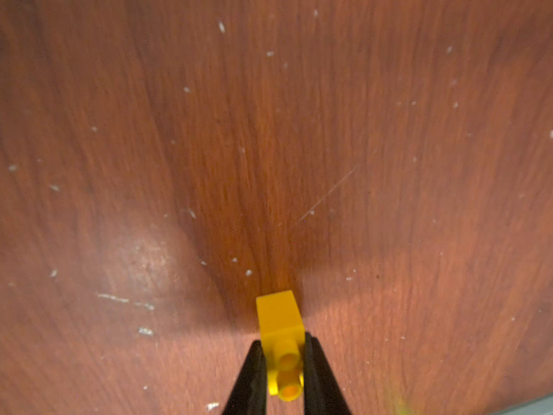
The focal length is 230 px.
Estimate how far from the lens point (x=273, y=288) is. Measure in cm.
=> The depth is 9.5 cm.
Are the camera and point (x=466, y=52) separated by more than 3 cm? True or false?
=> true
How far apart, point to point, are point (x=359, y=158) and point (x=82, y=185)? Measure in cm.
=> Around 8.8 cm.
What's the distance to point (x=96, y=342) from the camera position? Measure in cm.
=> Roughly 9.3 cm from the viewpoint.
